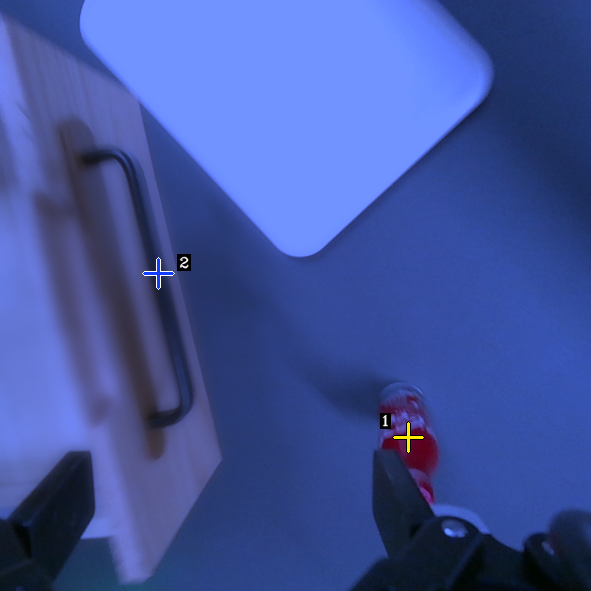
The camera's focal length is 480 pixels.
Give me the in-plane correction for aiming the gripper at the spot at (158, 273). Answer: Left: 0.048 m, up: 0.051 m.
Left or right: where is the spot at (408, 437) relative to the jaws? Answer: Right.
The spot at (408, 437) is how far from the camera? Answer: Approximately 0.427 m.
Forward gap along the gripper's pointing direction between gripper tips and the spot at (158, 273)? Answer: Approximately 0.122 m.
